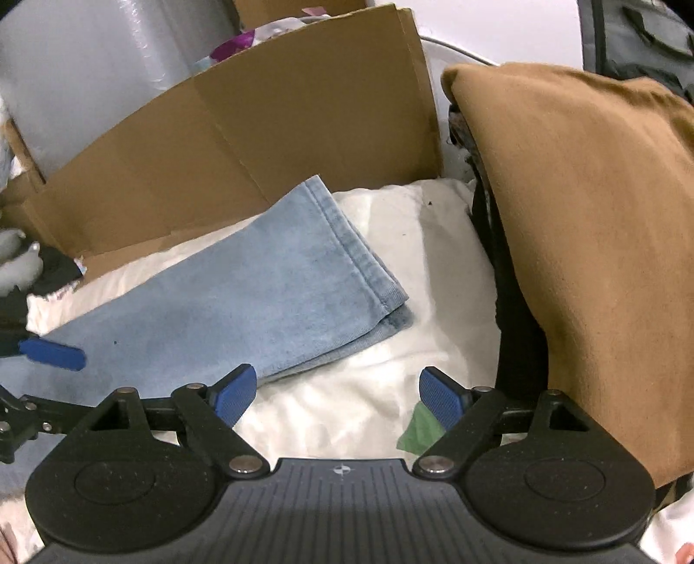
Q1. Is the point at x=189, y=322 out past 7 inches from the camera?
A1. yes

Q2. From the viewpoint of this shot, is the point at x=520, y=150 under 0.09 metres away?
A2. no

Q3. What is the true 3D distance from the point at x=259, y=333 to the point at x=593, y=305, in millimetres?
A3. 235 millimetres

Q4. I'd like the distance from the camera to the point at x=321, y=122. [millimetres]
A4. 315 millimetres

